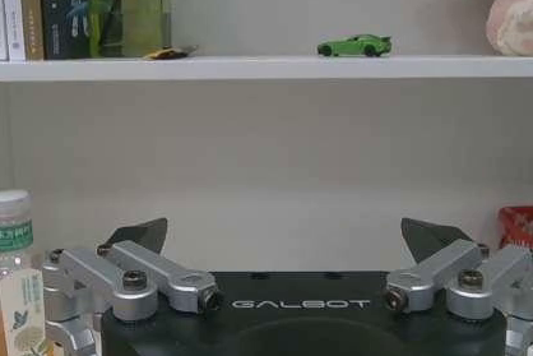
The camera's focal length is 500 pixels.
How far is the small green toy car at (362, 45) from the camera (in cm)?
54.9
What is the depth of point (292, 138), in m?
0.73
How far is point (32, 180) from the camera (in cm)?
74.1
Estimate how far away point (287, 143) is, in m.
0.74
